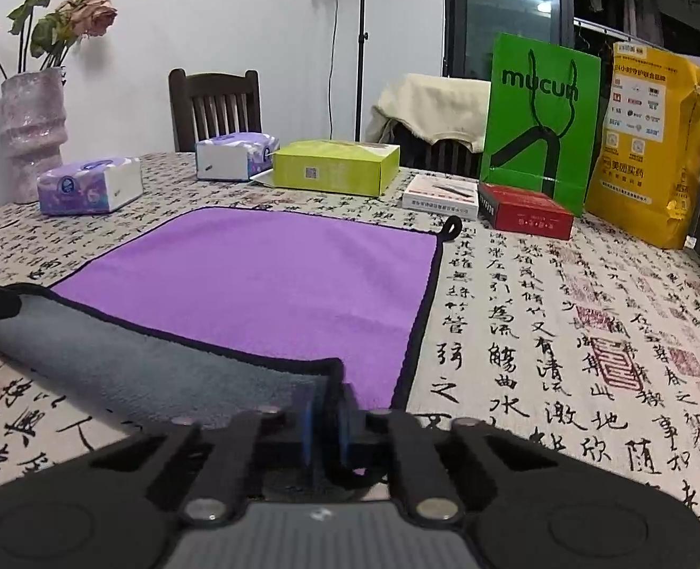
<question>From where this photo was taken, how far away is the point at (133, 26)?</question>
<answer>Roughly 72.7 centimetres</answer>
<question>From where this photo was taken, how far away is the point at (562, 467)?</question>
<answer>Roughly 6.2 centimetres</answer>
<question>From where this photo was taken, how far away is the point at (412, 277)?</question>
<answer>Roughly 30.8 centimetres</answer>
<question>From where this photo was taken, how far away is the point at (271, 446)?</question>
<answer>Roughly 8.1 centimetres</answer>
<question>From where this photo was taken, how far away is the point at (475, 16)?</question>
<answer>Roughly 166.9 centimetres</answer>
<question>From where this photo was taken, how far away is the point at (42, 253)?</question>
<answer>Roughly 33.0 centimetres</answer>
